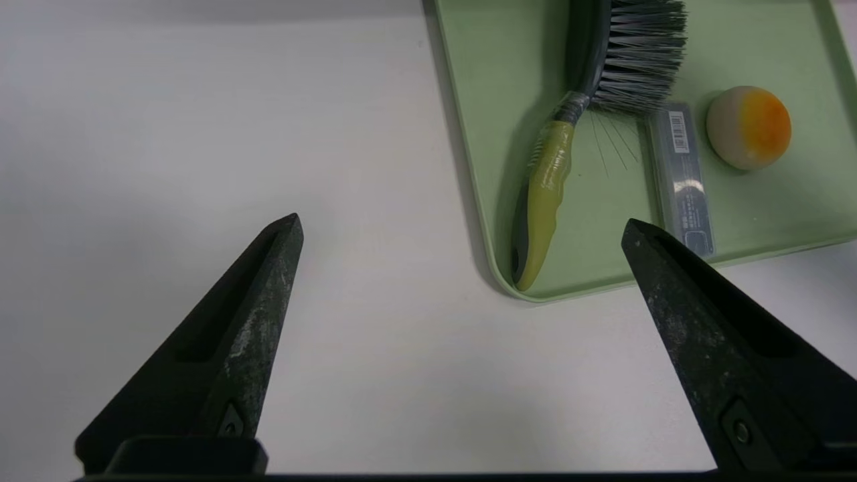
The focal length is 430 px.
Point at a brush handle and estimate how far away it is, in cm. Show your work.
Position in the image: (539, 201)
Edges: (518, 288), (561, 119)
Apparent size = sqrt((561 - 518)^2 + (288 - 119)^2) = 174 px
Real size: about 11.8 cm
Distance from the camera = focal length * real size / apparent size = 430 * 11.8 / 174 = 29.2 cm
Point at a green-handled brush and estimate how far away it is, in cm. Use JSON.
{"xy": [626, 32], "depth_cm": 30.2}
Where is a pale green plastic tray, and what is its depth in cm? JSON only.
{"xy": [766, 44], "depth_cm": 38.8}
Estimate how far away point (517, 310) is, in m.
0.300
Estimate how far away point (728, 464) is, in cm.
8.2
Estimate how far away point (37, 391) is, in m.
0.236
